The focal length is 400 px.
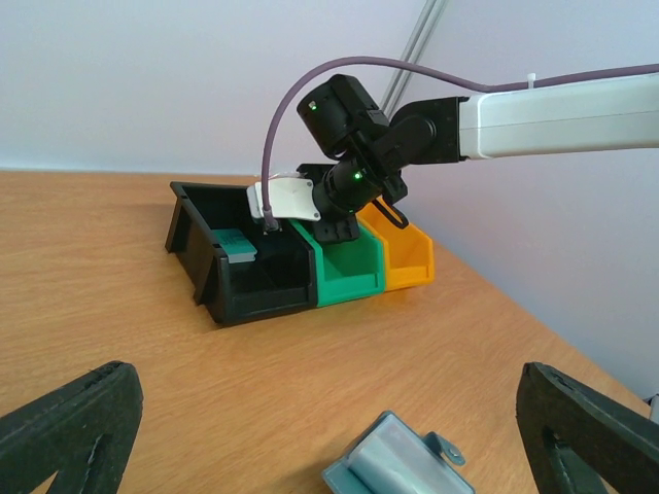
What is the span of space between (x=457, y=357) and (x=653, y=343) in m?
0.370

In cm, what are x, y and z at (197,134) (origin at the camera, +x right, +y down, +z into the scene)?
(-21.3, -18.1, 66.3)

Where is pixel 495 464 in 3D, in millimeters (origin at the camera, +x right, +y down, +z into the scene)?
(173, 225, 406)

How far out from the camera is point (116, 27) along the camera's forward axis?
0.498 metres

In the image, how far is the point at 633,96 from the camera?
299mm

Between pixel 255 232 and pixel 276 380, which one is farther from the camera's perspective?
pixel 255 232

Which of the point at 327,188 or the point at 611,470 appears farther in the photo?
the point at 327,188

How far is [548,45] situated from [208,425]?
31.18 inches

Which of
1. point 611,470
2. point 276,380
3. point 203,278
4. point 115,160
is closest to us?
point 611,470

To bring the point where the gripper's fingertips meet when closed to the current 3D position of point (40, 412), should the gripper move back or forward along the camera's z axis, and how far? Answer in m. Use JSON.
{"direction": "back", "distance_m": 0.027}

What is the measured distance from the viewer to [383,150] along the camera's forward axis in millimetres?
377

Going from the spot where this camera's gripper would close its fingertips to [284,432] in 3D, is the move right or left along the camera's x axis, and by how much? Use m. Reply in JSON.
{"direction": "left", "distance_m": 0.036}

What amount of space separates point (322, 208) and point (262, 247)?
107mm

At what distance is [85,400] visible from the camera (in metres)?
0.075

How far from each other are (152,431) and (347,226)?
30.1 centimetres

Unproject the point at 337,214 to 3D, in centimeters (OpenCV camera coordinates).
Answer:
(1.3, -3.4, 46.7)

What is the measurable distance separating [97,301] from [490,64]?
2.549 feet

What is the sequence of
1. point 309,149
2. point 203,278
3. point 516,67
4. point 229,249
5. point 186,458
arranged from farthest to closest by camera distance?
1. point 309,149
2. point 516,67
3. point 229,249
4. point 203,278
5. point 186,458

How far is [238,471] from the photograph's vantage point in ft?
0.992

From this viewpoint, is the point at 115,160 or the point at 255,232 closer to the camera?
the point at 255,232

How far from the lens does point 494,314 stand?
2.226 ft

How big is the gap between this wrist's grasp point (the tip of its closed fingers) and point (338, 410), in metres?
0.317

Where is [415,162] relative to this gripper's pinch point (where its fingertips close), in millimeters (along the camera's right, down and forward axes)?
(82, -110, 277)

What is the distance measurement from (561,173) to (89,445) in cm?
79.7

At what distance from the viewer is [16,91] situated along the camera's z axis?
47.2cm

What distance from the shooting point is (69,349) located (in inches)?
12.99

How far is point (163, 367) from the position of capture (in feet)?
1.150
